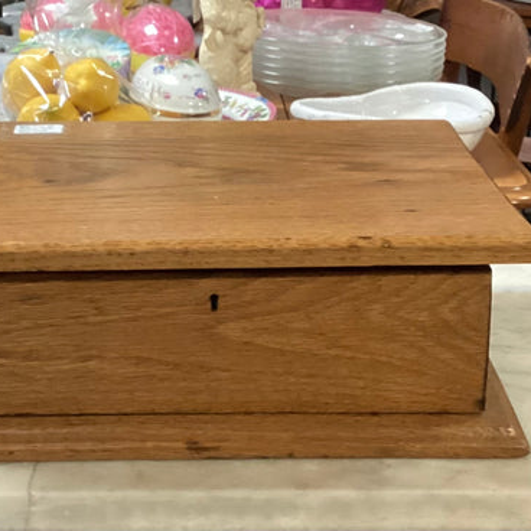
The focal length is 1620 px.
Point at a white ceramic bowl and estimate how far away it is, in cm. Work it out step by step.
Position in the image: (409, 107)
Edge pixels: (292, 104), (492, 110)
Size in pixels = sqrt((492 - 292)^2 + (110 - 104)^2) = 200 px
Actual size: about 20.5 cm
Distance = focal length * actual size / size in pixels = 1620 * 20.5 / 200 = 166.1 cm
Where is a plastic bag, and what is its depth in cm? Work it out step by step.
Position in the image: (67, 88)
Edge pixels: (3, 78), (149, 113)
Size in pixels = sqrt((149 - 3)^2 + (113 - 78)^2) = 150 px
Actual size: about 14.5 cm
Distance = focal length * actual size / size in pixels = 1620 * 14.5 / 150 = 156.6 cm
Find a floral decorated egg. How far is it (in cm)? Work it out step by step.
Position in the image: (176, 88)
Edge pixels: (136, 72), (220, 104)
Size in pixels = sqrt((220 - 136)^2 + (104 - 72)^2) = 90 px
Actual size: about 8.8 cm
Distance = focal length * actual size / size in pixels = 1620 * 8.8 / 90 = 158.4 cm
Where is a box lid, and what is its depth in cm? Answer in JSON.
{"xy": [215, 196], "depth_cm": 117.5}
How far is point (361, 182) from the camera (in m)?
1.199
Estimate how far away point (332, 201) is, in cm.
116.5
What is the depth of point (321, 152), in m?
1.256
